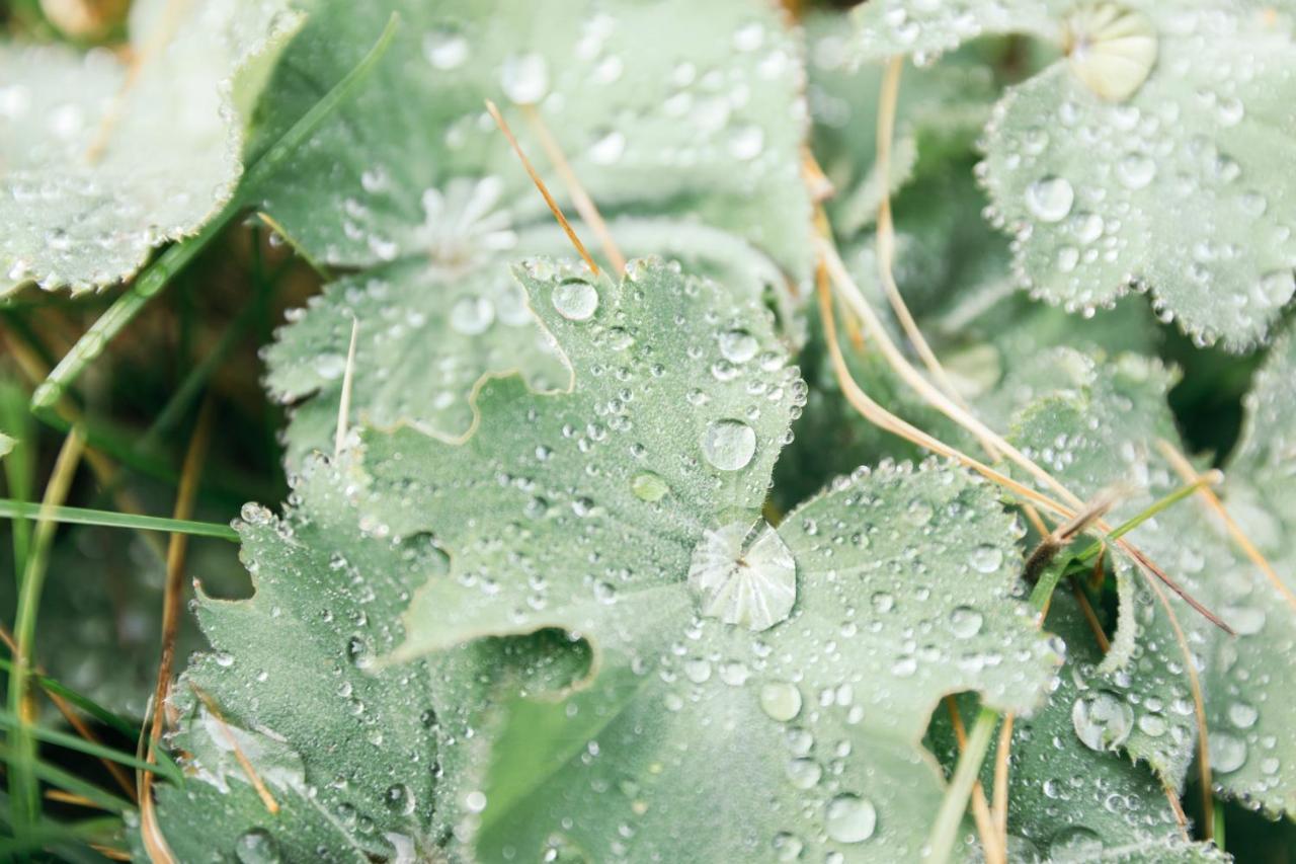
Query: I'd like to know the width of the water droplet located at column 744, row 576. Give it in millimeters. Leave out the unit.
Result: 10
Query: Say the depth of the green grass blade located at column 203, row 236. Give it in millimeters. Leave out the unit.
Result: 131
